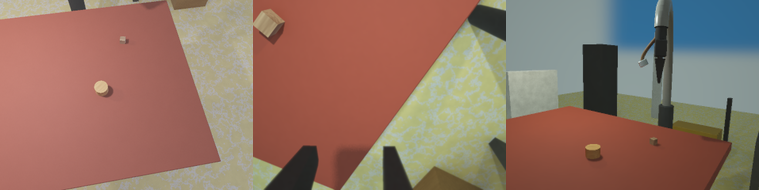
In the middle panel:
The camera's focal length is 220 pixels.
The Euclidean distance from the gripper fingertips to the block located at column 268, row 22 is 21.4 cm.
